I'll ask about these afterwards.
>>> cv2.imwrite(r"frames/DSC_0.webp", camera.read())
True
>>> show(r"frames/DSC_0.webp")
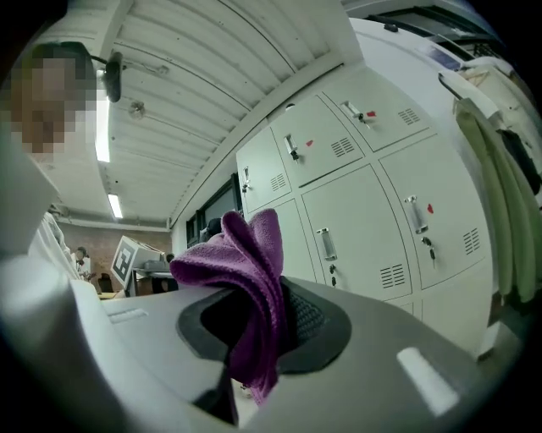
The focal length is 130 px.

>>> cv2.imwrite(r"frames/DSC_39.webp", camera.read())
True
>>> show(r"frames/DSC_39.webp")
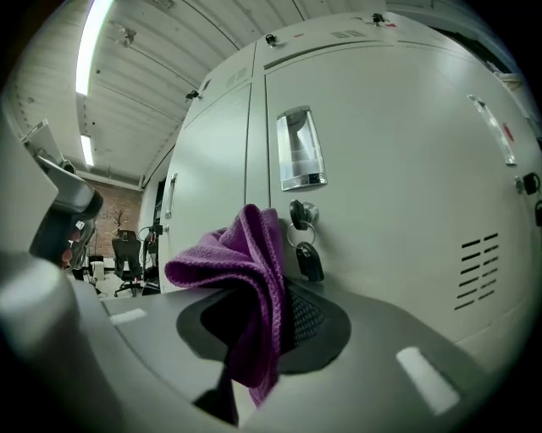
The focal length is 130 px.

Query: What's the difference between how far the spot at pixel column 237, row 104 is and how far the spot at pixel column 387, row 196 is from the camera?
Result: About 114 mm.
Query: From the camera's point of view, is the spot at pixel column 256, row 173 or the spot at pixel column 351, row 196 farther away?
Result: The spot at pixel column 256, row 173.
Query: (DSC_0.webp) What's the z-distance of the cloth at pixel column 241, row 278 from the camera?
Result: About 83 mm.
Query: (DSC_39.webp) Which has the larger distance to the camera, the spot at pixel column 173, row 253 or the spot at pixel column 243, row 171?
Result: The spot at pixel column 173, row 253.
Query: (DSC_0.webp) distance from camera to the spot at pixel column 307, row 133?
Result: About 491 mm.
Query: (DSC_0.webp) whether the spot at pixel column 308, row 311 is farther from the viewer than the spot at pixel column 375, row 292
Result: Nope.
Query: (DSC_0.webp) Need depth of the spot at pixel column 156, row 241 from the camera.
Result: About 3406 mm.
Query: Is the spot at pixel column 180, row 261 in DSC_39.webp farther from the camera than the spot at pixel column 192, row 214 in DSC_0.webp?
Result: Nope.
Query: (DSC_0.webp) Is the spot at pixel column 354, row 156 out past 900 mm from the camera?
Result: Nope.
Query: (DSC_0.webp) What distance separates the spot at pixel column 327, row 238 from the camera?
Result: About 408 mm.
